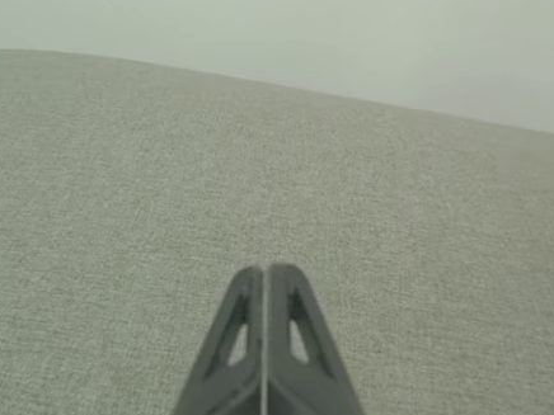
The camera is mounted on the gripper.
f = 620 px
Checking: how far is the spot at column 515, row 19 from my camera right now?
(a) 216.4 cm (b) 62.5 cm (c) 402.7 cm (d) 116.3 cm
b
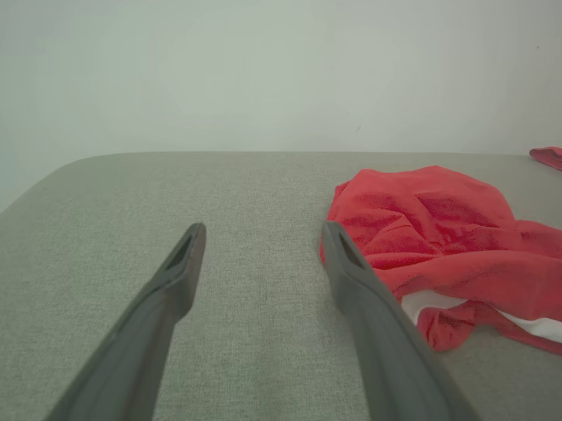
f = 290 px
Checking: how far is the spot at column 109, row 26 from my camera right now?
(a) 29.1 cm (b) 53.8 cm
b
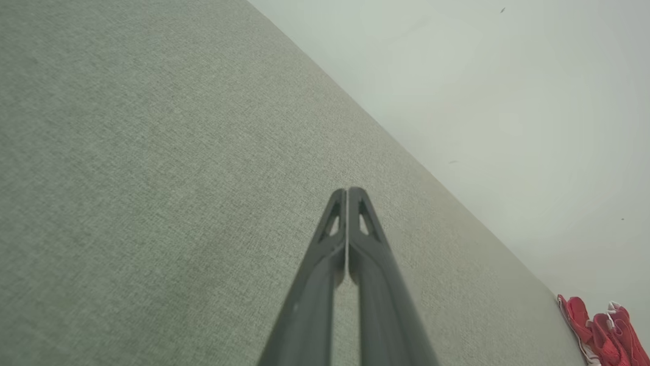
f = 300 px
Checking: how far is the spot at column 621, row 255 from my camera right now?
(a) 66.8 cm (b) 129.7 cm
a
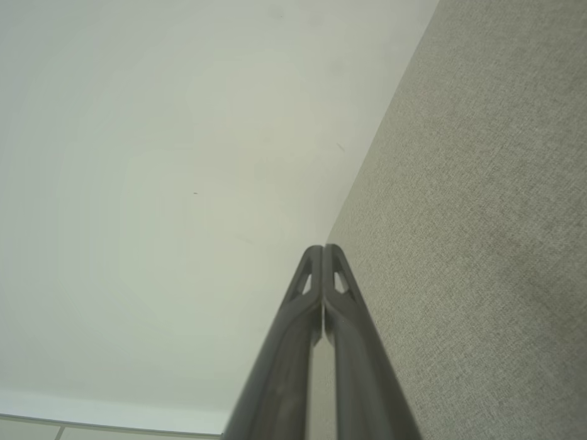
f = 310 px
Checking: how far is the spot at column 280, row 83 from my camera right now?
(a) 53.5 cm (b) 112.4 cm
a
